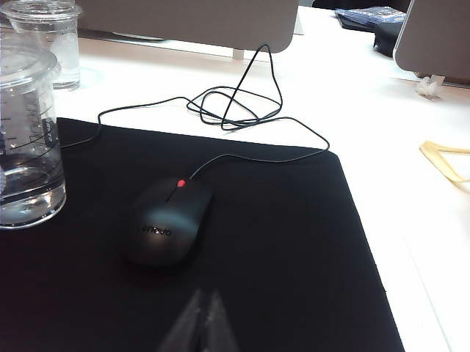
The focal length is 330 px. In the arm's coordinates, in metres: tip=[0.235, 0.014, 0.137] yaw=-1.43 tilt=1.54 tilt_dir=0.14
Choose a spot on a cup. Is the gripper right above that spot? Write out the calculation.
Cup: pixel (48, 20)
Where the gripper would land: below the picture
Gap right in the picture ≈ -0.236 m
Gap up in the picture ≈ 0.383 m
Picture right, in the arm's axes = (cos(yaw), sin(yaw)) = (cos(-1.43), sin(-1.43)) = (0.140, -0.990)
Picture up, in the arm's axes = (-sin(yaw), cos(yaw)) = (0.990, 0.140)
Move = gap right · picture right + gap up · picture up = -0.236 · (0.140, -0.990) + 0.383 · (0.990, 0.140) = (0.346, 0.287) m
Goal = tip + move = (0.235, 0.014) + (0.346, 0.287) = (0.581, 0.301) m
Distance to move = √(0.346² + 0.287²) = 0.450 m
Lined up (within 0.02 m)? 0.450 ≥ 0.02, so no
